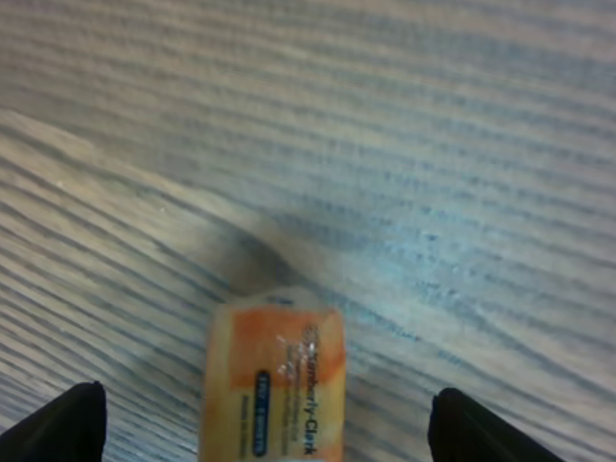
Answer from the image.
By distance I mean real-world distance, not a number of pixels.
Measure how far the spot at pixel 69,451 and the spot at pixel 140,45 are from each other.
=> roughly 12.0 cm
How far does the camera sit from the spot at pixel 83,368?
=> roughly 13.1 cm
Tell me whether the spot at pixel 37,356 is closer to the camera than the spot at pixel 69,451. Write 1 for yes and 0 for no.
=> 0
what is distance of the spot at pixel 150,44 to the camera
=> roughly 14.6 cm
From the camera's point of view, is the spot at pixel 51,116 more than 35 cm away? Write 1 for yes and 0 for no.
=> 0
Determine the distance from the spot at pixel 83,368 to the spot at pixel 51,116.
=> roughly 7.8 cm
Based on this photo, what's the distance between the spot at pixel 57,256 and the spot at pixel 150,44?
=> roughly 7.2 cm
